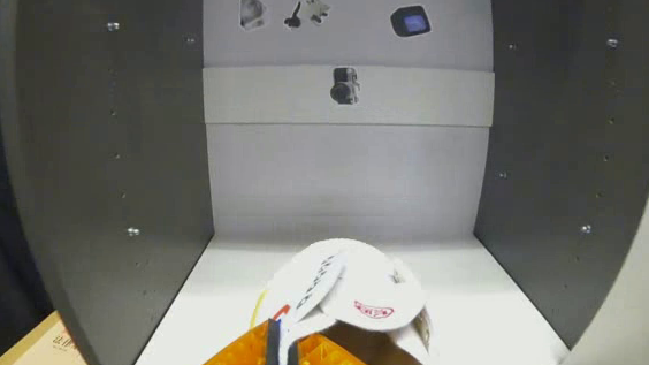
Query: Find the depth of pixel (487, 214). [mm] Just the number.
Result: 432
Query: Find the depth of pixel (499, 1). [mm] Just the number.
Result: 353
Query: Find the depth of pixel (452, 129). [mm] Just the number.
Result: 425
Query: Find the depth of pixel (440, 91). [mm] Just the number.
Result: 411
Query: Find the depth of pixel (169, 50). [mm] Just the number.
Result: 299
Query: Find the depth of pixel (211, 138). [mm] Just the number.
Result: 424
